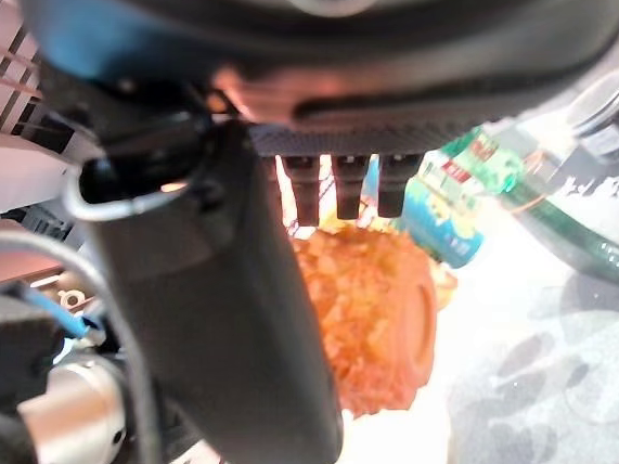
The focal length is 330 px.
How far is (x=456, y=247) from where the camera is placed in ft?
1.26

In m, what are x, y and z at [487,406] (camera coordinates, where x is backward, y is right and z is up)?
(-0.268, 0.149, -0.146)

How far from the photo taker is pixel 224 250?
55 millimetres

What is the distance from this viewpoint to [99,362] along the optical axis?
9.40 inches

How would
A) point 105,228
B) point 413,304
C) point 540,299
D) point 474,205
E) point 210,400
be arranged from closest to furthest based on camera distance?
point 105,228
point 210,400
point 413,304
point 540,299
point 474,205

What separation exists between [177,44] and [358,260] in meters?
0.07

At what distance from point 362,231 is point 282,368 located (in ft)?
0.17

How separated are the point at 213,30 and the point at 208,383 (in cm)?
6.5

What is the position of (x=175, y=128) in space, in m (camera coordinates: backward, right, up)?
(-0.052, -0.021, 0.016)

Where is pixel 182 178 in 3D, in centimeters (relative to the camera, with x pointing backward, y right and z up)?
(-5.6, -2.2, 0.9)

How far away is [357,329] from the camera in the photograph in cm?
9.1

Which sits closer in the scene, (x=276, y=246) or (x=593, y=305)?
(x=276, y=246)

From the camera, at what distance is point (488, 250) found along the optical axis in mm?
386

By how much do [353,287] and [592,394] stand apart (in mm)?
232

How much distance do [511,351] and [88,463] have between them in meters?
0.33

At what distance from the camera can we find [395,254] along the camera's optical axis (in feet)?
0.33

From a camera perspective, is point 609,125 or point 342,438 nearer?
point 342,438

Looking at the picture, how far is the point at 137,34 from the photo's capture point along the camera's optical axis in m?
0.04

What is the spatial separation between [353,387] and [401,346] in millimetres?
18

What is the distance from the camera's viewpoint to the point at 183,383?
0.228 feet

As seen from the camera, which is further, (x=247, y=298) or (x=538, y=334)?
(x=538, y=334)

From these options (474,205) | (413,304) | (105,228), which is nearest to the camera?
(105,228)

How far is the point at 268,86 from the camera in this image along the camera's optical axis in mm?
52
